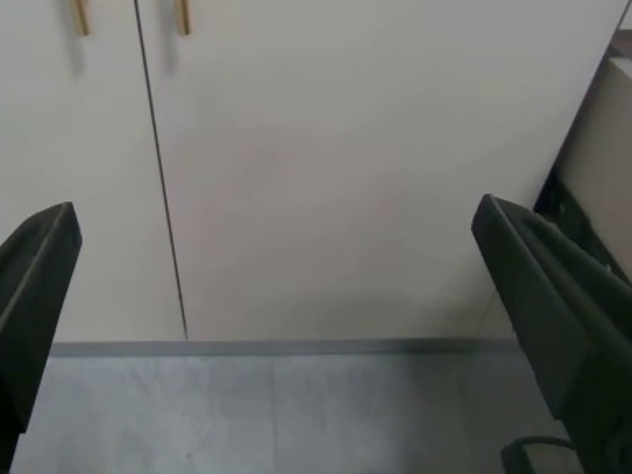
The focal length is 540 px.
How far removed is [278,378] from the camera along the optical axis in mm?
770

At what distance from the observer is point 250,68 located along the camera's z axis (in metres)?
0.44

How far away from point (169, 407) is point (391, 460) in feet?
0.99

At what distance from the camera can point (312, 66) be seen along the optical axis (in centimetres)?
45.1

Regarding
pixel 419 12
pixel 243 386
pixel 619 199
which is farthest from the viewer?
pixel 243 386

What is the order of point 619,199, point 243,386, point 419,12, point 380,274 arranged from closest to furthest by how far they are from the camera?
point 419,12, point 619,199, point 380,274, point 243,386

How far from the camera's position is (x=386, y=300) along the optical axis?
26.91 inches

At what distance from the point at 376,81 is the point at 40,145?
310mm

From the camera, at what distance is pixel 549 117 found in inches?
20.57

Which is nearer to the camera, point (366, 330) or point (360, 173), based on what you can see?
point (360, 173)

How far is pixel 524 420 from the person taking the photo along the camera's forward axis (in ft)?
2.53

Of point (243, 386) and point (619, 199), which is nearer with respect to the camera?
point (619, 199)

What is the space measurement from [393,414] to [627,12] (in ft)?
1.75

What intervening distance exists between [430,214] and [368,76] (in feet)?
0.60

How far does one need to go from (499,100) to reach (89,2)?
35.8 centimetres

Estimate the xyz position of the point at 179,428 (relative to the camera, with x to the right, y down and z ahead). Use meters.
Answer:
(-0.185, 0.259, 0.698)

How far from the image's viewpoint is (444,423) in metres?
0.75

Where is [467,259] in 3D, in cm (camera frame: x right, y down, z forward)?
(17.0, 2.6, 64.7)

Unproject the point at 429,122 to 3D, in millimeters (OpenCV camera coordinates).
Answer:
(100, -105, 508)

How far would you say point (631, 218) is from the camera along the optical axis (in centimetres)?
51.7

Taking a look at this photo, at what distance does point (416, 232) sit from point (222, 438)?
1.221 feet

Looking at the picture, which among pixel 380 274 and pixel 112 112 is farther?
pixel 380 274

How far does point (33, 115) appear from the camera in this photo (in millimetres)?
443
